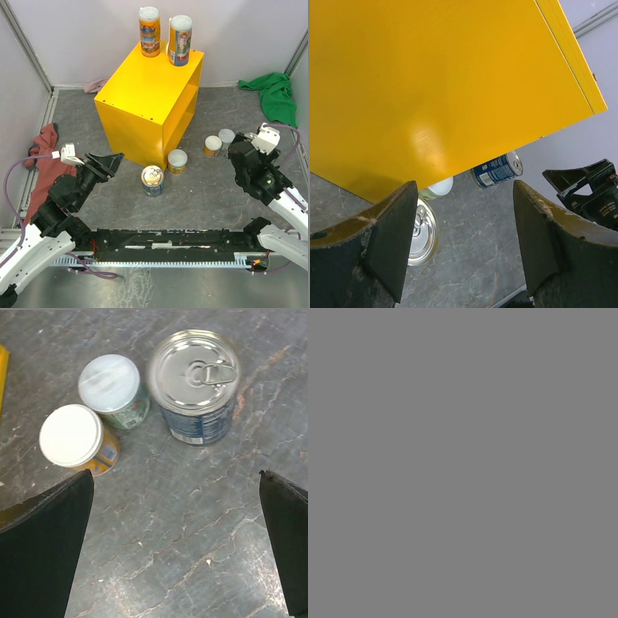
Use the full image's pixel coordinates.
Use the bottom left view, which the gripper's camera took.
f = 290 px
(1) State the distance between the gripper fingertips and the blue can near x=195, y=387. Answer in inches.
Solution: 5.1 inches
